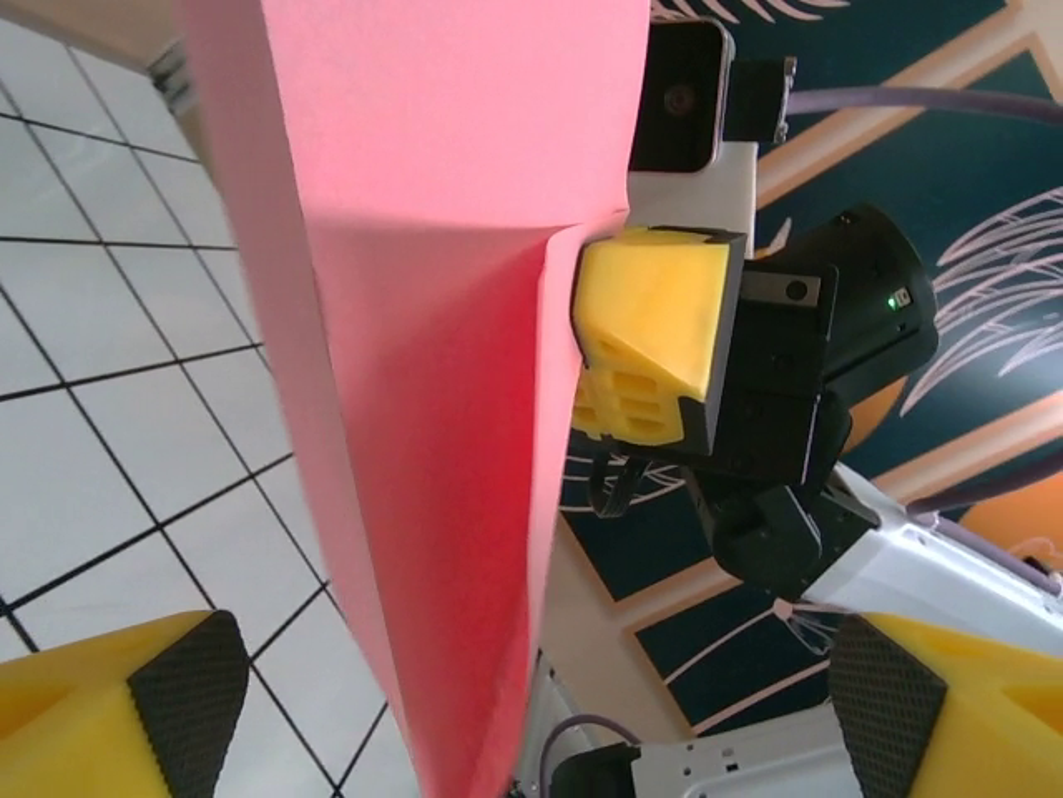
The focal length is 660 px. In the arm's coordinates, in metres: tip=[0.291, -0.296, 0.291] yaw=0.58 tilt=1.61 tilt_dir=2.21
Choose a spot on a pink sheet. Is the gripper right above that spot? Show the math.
Pink sheet: pixel (422, 157)
Spot straight below the gripper: below the image
Gap right in the image: about -0.062 m
Gap up in the image: about 0.018 m
Image right, in the arm's axes = (cos(yaw), sin(yaw)) = (cos(0.58), sin(0.58)) = (0.836, 0.548)
Image up, in the arm's axes = (-sin(yaw), cos(yaw)) = (-0.548, 0.836)
Move = gap right * image right + gap up * image up = -0.062 * (0.836, 0.548) + 0.018 * (-0.548, 0.836) = (-0.062, -0.019) m
Target = tip + move = (0.291, -0.296) + (-0.062, -0.019) = (0.229, -0.315) m
Distance to move = sqrt((-0.062)^2 + (-0.019)^2) = 0.065 m
Lined up (within 0.02 m)? 0.065 >= 0.02, so no
